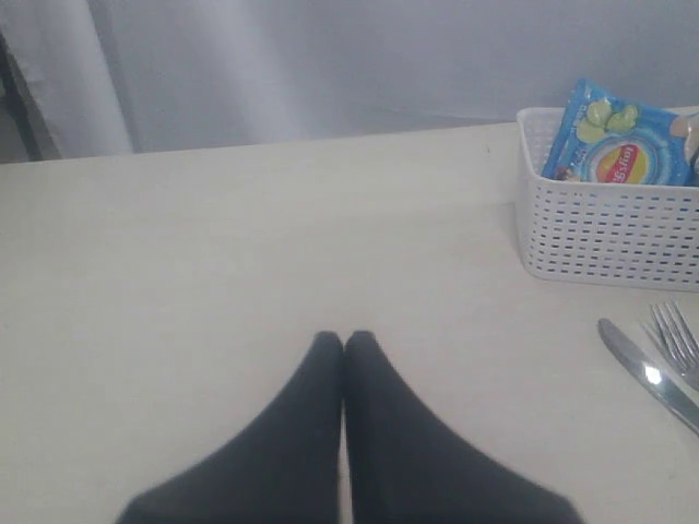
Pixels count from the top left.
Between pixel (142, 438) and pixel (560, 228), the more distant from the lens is pixel (560, 228).
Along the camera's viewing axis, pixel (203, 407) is 34.2 cm out.
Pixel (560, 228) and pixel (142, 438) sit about 31.5 cm from each other.
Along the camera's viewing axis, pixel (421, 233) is 48.8 cm out.
